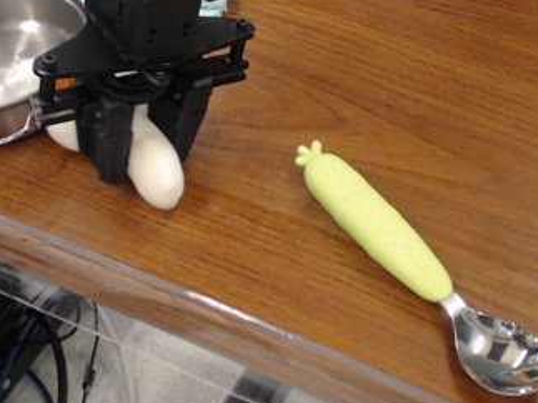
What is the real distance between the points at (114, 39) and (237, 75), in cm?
6.6
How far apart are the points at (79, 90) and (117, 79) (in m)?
0.02
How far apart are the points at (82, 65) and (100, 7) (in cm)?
3.2
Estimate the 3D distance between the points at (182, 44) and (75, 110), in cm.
5.1
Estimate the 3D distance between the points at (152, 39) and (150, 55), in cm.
0.8
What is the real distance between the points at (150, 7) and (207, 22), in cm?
5.4
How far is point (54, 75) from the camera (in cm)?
39.3
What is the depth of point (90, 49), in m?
0.41
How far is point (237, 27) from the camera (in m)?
0.45
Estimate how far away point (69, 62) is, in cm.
40.0
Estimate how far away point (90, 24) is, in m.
0.42
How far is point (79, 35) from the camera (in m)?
0.42
